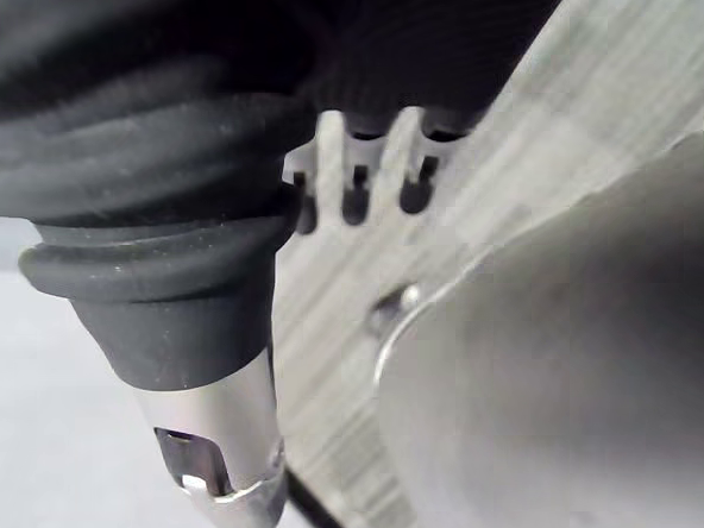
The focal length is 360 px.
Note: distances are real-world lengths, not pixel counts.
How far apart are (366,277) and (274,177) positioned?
0.597 metres

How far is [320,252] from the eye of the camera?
0.693 meters

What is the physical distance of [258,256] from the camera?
64 mm

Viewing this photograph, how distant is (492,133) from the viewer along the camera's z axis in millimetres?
596

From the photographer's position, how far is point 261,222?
6.3 centimetres

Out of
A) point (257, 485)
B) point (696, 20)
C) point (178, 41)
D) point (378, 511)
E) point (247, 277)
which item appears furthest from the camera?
point (378, 511)

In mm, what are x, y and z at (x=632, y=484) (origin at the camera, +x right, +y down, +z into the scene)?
(103, 81, 133)

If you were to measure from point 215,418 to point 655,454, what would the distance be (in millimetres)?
153

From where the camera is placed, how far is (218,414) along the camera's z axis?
75 mm

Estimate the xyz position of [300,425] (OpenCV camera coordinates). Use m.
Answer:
(-0.104, 0.324, 0.706)

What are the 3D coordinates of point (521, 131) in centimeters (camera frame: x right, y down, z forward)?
(26.2, -20.5, 58.4)

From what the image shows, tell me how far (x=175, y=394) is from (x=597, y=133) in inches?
25.95

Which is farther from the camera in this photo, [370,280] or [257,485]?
[370,280]

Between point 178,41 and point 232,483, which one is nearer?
point 178,41

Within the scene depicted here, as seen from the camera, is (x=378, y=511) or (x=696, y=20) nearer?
(x=696, y=20)

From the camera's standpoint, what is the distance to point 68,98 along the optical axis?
4.2cm

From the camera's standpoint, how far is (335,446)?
676 millimetres

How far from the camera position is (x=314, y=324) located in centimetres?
69.6

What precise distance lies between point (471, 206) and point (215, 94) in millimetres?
595

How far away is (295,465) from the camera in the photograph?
27.88 inches

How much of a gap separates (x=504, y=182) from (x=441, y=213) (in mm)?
104

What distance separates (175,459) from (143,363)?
27 millimetres

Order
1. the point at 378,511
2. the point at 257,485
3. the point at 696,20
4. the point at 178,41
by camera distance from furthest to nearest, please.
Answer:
the point at 378,511 → the point at 696,20 → the point at 257,485 → the point at 178,41
